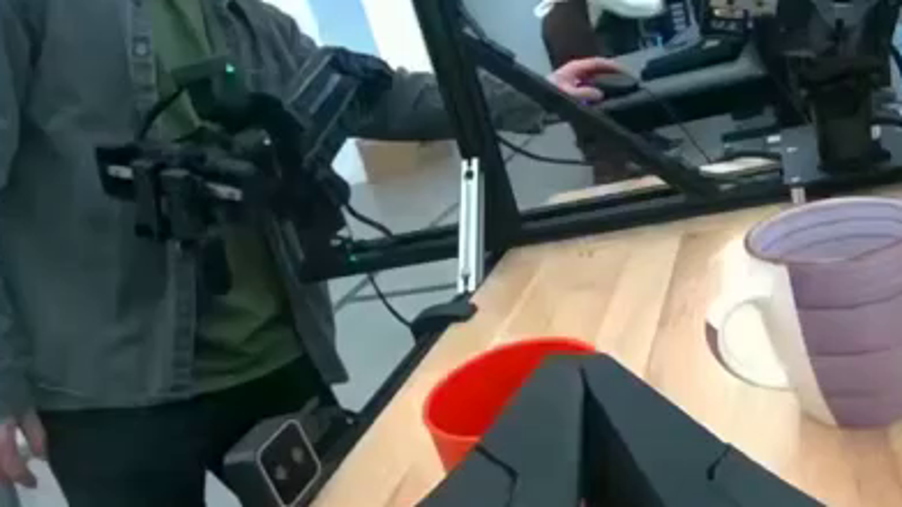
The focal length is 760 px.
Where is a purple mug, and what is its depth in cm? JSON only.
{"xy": [831, 270], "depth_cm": 34.8}
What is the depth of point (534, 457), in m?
0.073
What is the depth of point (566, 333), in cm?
59.3
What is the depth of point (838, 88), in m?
0.684
